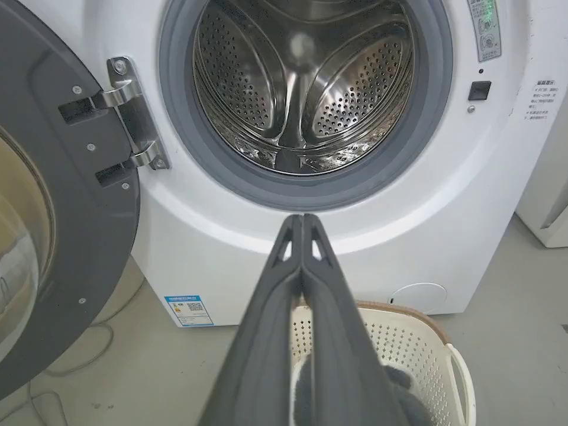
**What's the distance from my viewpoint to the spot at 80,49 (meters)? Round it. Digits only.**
0.30

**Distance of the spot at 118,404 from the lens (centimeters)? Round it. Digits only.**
56

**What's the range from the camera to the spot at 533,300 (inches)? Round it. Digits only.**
23

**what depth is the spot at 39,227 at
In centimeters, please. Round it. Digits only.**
29

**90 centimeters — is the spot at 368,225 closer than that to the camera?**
Yep.

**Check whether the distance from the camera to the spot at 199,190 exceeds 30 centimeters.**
Yep.

